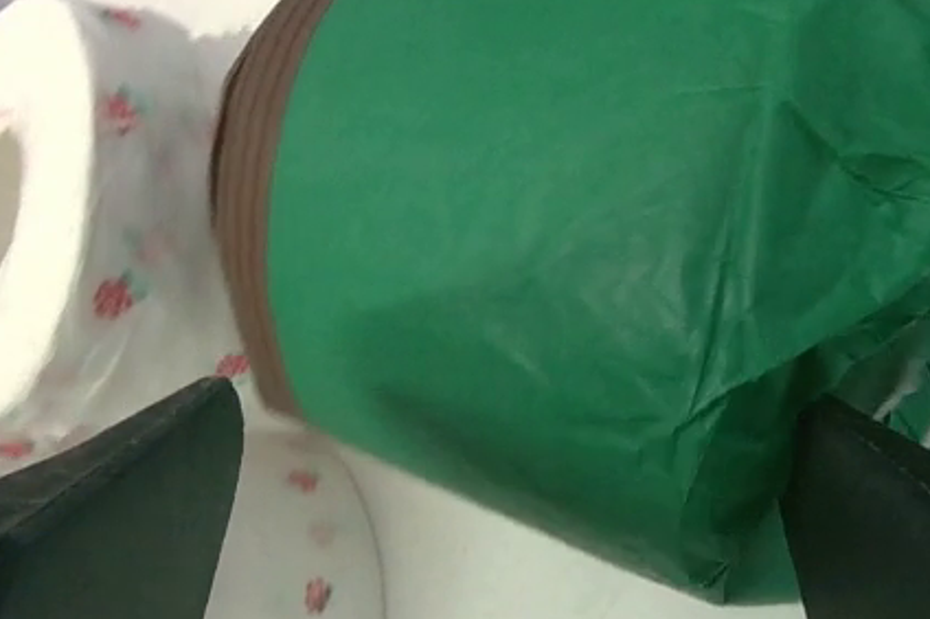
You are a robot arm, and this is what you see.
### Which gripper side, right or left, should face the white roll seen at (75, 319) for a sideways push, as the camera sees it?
left

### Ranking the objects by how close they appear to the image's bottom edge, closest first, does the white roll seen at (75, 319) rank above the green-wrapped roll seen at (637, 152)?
yes

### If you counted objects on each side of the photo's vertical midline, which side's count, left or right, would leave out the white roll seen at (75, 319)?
right

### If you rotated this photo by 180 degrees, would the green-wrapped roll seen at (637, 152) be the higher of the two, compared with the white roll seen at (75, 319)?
no

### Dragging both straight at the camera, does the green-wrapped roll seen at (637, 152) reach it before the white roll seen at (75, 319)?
yes

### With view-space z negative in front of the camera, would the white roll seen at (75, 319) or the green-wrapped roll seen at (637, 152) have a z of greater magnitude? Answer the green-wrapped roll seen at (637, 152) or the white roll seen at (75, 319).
the white roll

